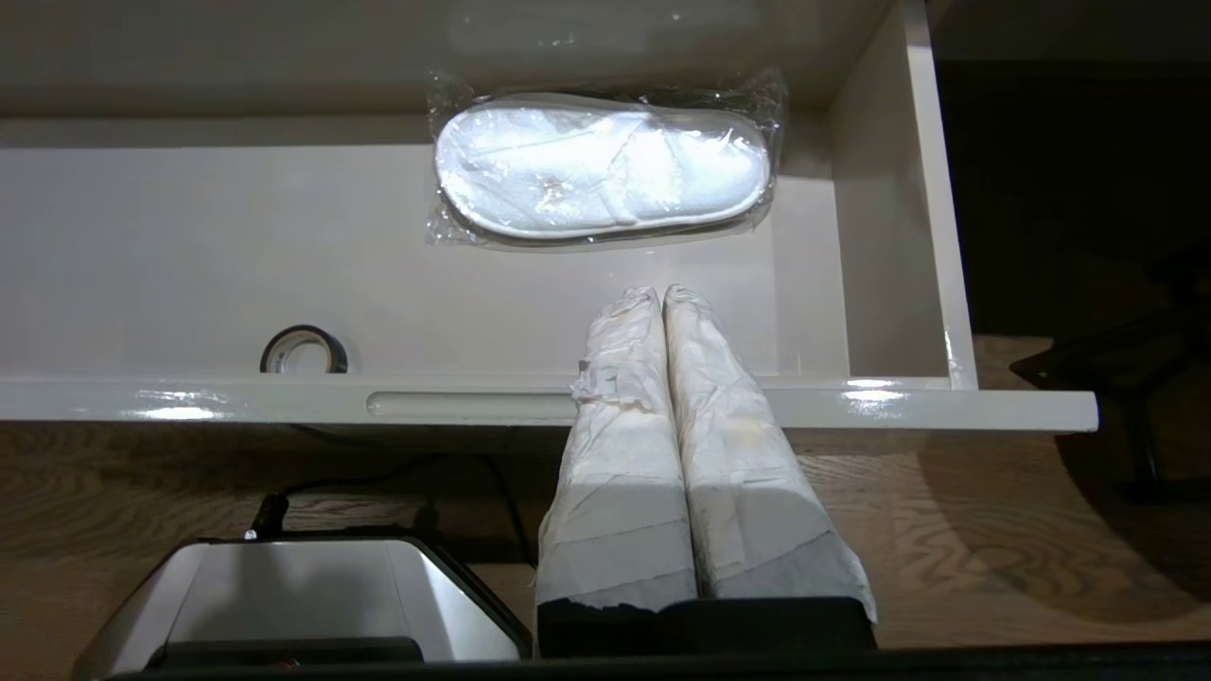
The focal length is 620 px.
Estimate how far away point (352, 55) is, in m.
0.475
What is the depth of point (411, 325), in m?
0.505
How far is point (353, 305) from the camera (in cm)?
50.9
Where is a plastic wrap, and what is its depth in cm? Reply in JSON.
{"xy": [590, 166], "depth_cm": 50.1}
